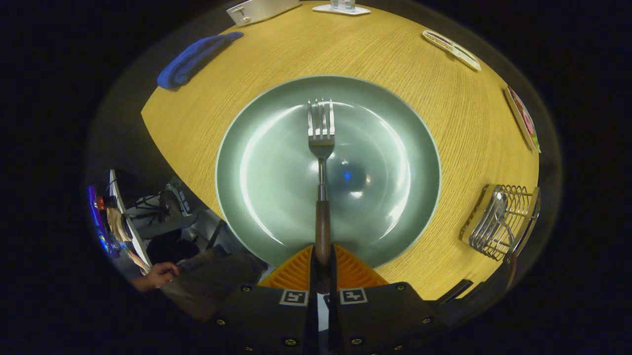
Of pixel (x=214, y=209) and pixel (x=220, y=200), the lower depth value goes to pixel (x=220, y=200).
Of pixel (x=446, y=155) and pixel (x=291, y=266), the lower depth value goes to pixel (x=291, y=266).
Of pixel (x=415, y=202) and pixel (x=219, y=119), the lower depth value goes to pixel (x=415, y=202).
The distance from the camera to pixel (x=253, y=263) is 0.447 m.
